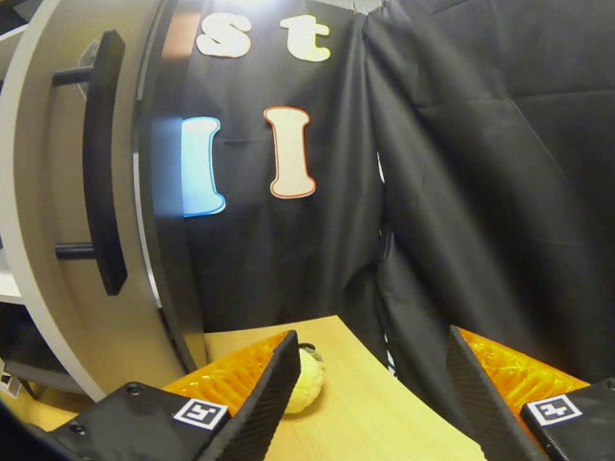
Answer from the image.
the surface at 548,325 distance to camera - 50.2 centimetres
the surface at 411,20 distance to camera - 72.1 centimetres
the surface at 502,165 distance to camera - 56.2 centimetres
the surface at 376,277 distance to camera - 104.6 centimetres
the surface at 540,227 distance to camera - 50.4 centimetres
